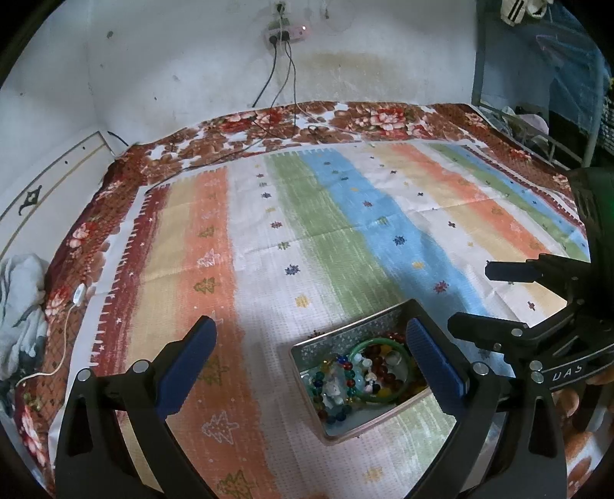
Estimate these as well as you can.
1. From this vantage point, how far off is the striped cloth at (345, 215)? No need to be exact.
45 cm
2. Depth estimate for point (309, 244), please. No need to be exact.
39 cm
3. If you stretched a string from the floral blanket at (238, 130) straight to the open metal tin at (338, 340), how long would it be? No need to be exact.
92 cm
